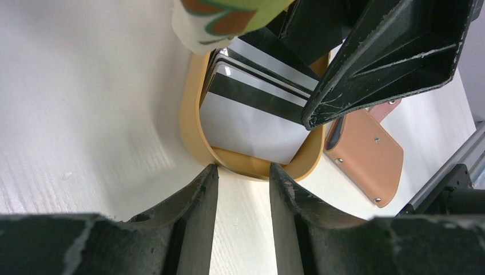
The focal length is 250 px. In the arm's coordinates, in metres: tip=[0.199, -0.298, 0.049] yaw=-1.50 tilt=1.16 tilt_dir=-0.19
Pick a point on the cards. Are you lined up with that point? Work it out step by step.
Cards: pixel (251, 114)
Spot straight below the gripper: (241, 169)
Error right in the image ≈ 0.010 m
Error up in the image ≈ 0.036 m
Image right, in the arm's axes = (cos(yaw), sin(yaw)) = (cos(-1.50), sin(-1.50)) = (0.071, -0.997)
Image up, in the arm's axes = (-sin(yaw), cos(yaw)) = (0.997, 0.071)
Move = error right × image right + error up × image up = 0.010 × (0.071, -0.997) + 0.036 × (0.997, 0.071) = (0.037, -0.007) m
New position = tip + move = (0.199, -0.298) + (0.037, -0.007) = (0.236, -0.305) m
Distance to move = √(0.037² + (-0.007)²) = 0.038 m
Lined up (within 0.02 m)? 0.038 ≥ 0.02, so no
